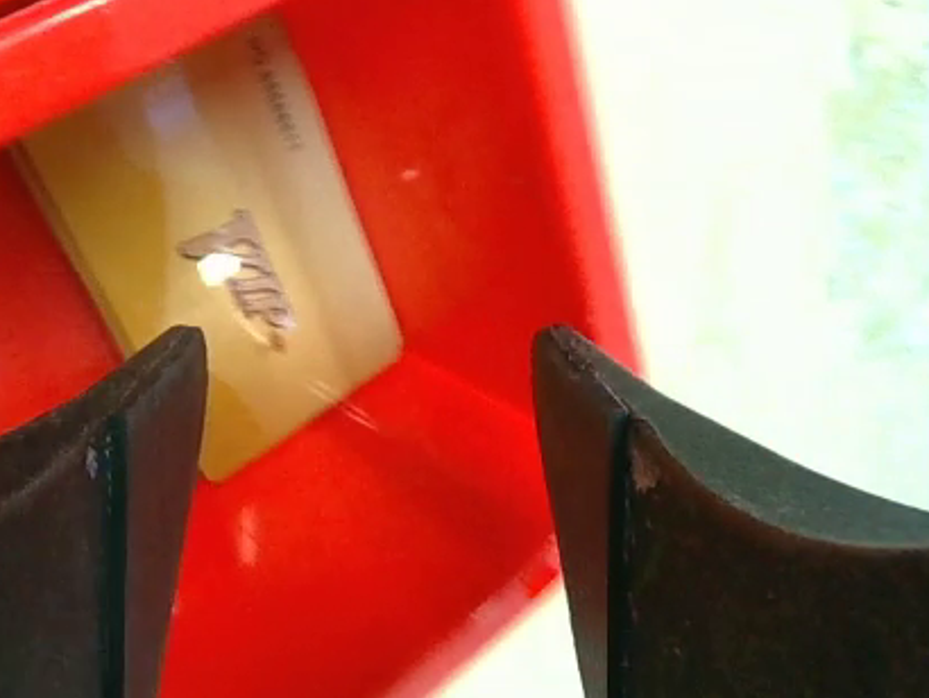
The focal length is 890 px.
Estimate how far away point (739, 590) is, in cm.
6.5
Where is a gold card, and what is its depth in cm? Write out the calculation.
Pixel: (191, 189)
Edges: (106, 315), (347, 195)
Size in pixels = sqrt((347 - 106)^2 + (315 - 195)^2) = 269 px
Real size ≈ 5.5 cm
Depth = focal length * real size / size in pixels = 890 * 5.5 / 269 = 18.2 cm
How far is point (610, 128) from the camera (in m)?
0.249
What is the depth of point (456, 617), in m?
0.146
